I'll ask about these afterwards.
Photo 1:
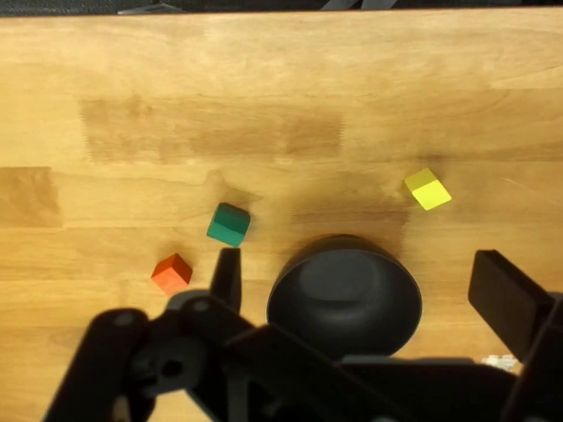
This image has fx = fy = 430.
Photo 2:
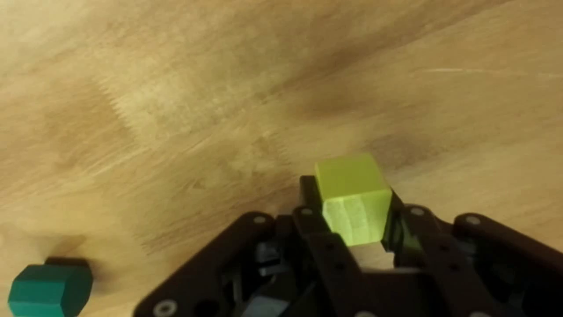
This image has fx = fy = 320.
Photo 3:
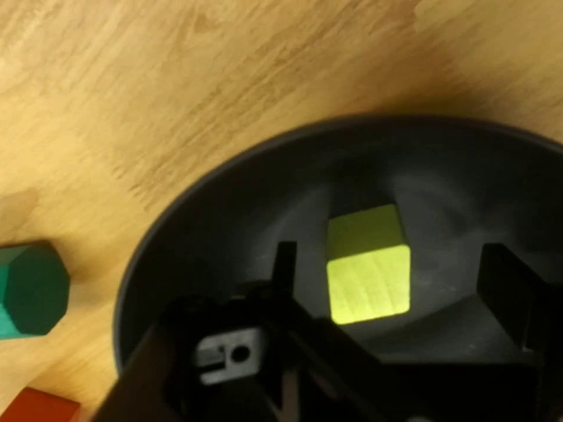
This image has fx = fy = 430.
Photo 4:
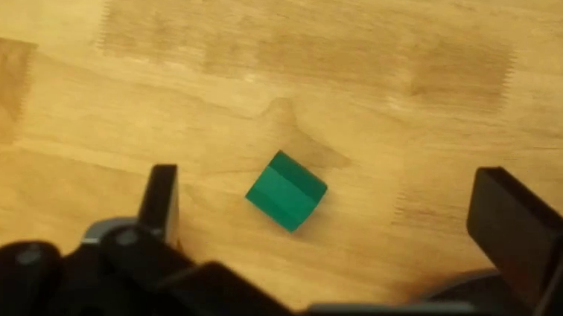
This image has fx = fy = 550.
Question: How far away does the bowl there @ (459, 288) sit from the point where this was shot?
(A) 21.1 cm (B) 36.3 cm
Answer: B

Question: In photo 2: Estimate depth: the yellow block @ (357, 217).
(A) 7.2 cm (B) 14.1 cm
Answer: B

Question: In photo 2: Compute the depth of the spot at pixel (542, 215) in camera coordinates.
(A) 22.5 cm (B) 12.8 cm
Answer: A

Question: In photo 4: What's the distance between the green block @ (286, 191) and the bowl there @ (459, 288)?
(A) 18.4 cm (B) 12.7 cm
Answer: B

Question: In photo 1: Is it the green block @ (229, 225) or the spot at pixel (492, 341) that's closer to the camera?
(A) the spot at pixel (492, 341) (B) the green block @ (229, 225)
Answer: B

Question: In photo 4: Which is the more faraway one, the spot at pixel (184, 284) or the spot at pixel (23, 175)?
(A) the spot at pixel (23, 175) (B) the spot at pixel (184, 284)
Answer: A

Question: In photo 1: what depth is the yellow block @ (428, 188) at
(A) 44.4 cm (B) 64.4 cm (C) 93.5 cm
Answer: A

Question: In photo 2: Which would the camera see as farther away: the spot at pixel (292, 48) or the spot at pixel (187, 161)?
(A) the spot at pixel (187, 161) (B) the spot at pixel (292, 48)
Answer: A

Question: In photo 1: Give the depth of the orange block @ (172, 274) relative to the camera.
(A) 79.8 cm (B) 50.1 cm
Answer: B

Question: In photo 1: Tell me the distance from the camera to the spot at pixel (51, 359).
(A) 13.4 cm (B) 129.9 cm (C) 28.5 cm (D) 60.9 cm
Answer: D

